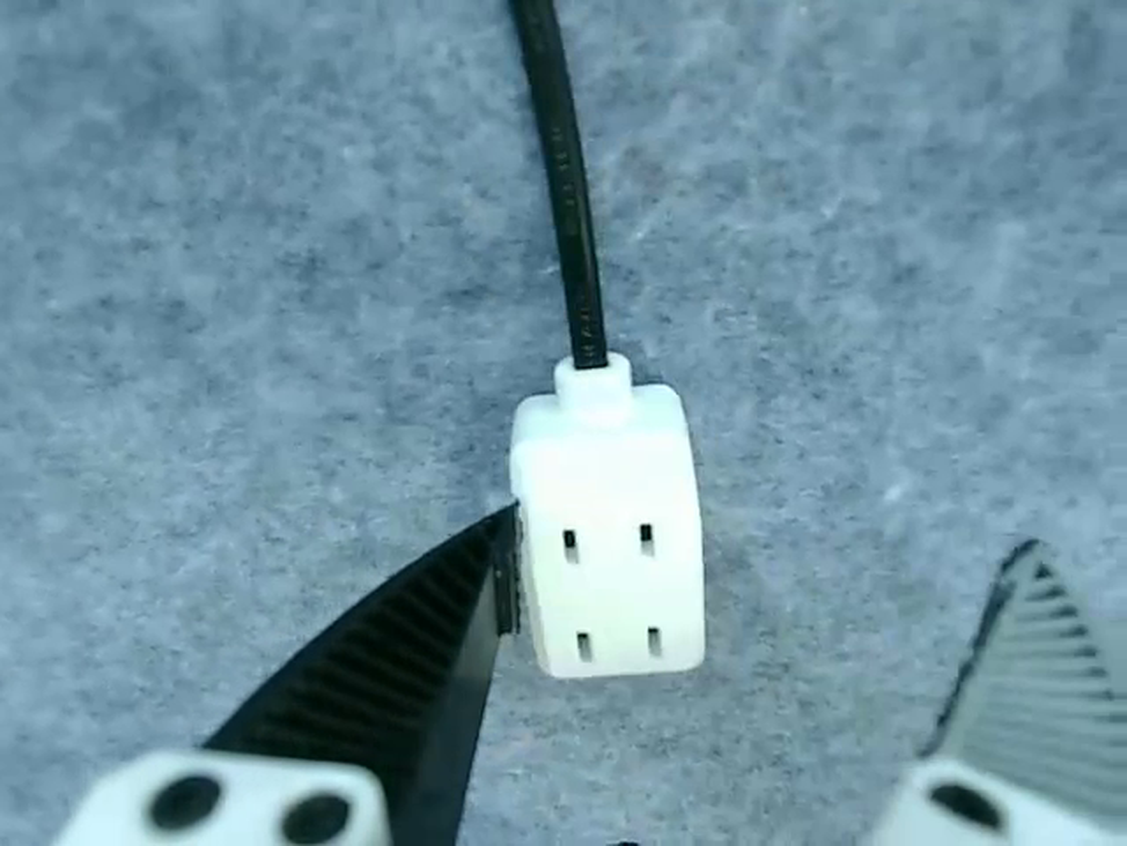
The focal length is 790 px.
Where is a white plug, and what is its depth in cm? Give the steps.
Position in the image: (601, 459)
Edges: (522, 525), (698, 507)
Span in the image = √((698 - 522)² + (525 - 507)²) = 177 px
True span ≈ 2.7 cm
Depth = focal length × true span / span in the image = 790 × 2.7 / 177 = 12.1 cm
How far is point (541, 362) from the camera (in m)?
0.127
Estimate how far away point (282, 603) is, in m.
0.158
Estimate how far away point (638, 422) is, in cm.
11.9
